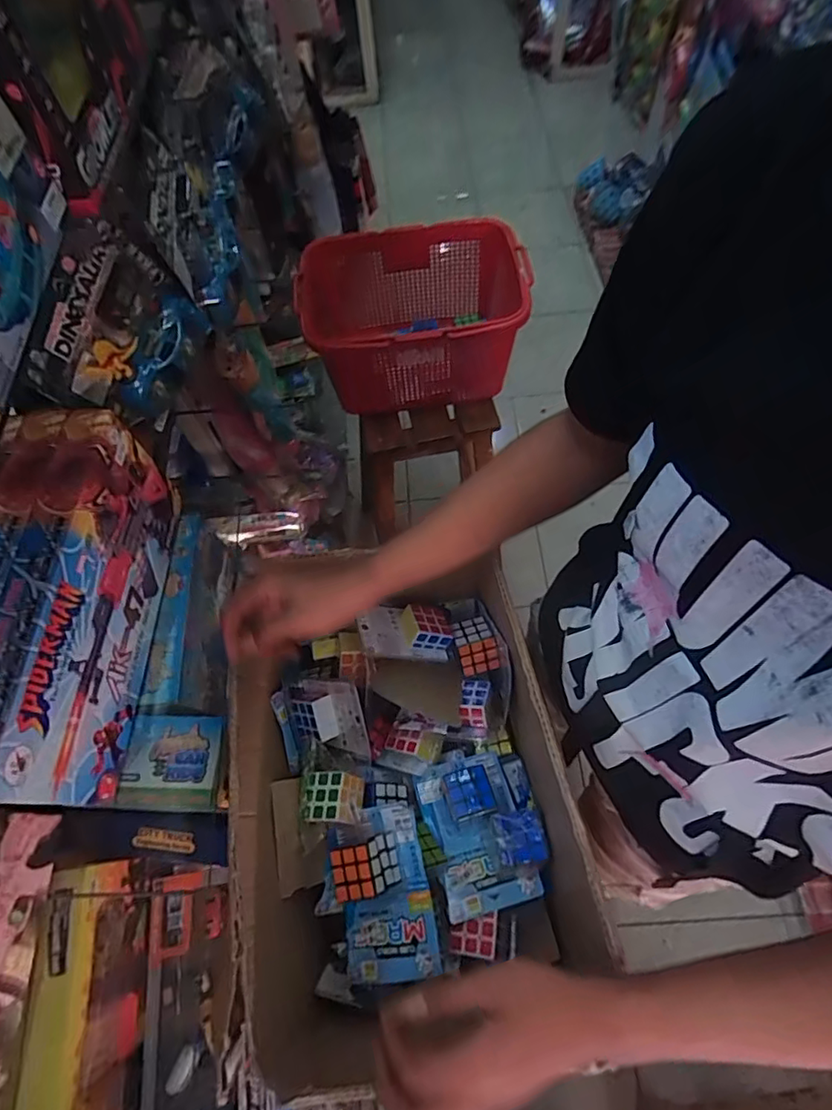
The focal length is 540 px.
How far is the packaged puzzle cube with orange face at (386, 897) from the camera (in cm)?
58.8
